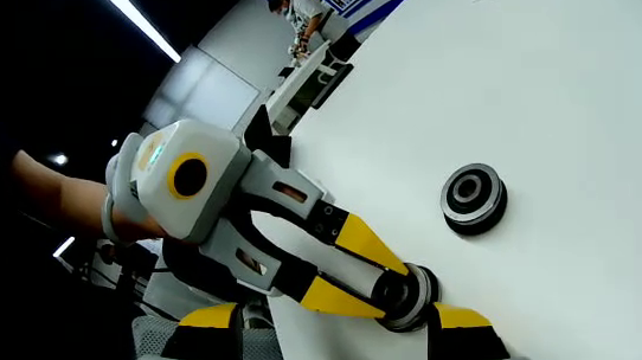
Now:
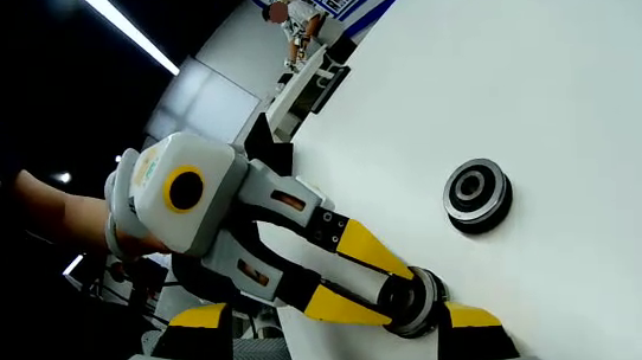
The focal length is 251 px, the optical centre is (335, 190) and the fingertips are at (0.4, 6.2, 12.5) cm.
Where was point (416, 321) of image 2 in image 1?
[408, 316]
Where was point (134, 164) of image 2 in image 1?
[137, 148]
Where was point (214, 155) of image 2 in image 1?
[221, 144]
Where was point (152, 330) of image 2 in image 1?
[142, 316]
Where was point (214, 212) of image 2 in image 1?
[216, 200]
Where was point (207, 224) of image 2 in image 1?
[208, 212]
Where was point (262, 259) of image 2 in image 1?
[260, 249]
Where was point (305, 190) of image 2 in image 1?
[306, 182]
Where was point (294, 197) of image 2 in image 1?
[296, 189]
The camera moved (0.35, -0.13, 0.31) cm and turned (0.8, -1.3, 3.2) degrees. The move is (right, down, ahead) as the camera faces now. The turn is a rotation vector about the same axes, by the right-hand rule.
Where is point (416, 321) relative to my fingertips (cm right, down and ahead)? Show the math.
Match in image 1: (408, 316)
Lens distortion: too large to triangulate
Depth ~ 11.4 cm
Right of the camera ~ 4.2 cm
Down from the camera ~ 6.9 cm
Offset = (right, down, depth) - fingertips = (4.2, 6.9, 11.4) - (0.4, 6.2, 12.5) = (3.8, 0.7, -1.1) cm
Would the fingertips close on that exact spot? maybe
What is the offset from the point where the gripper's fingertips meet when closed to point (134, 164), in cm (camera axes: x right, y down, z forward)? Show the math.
Match in image 1: (137, 148)
Lens distortion: too large to triangulate
Depth ~ 13.5 cm
Right of the camera ~ -14.2 cm
Down from the camera ~ -1.9 cm
Offset = (right, down, depth) - fingertips = (-14.2, -1.9, 13.5) - (0.4, 6.2, 12.5) = (-14.6, -8.1, 1.0) cm
Would the fingertips close on that exact spot? no
